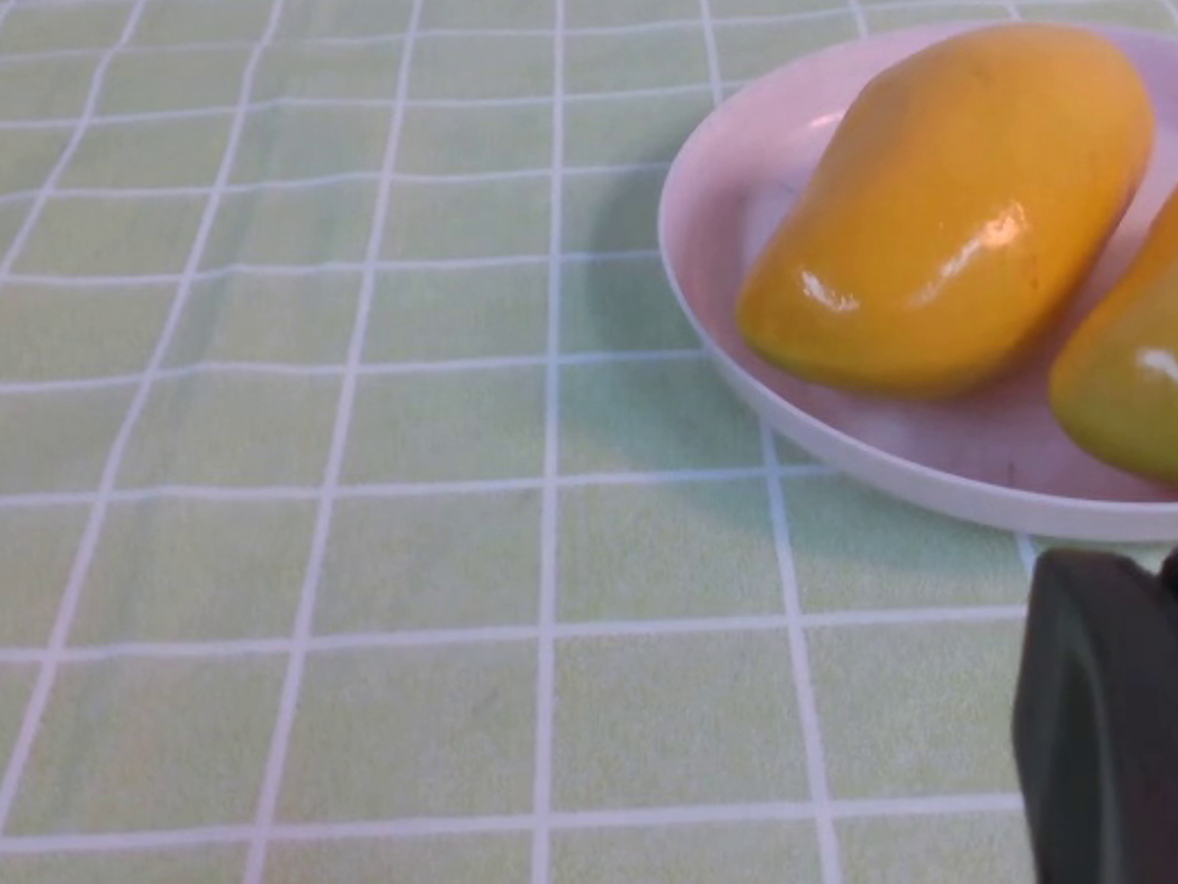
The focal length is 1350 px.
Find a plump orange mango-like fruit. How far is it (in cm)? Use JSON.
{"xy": [970, 189], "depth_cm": 27.9}
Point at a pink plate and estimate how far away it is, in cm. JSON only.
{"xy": [990, 458], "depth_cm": 29.1}
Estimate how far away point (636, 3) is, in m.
0.461
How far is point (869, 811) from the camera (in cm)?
23.6
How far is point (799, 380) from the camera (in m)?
0.302
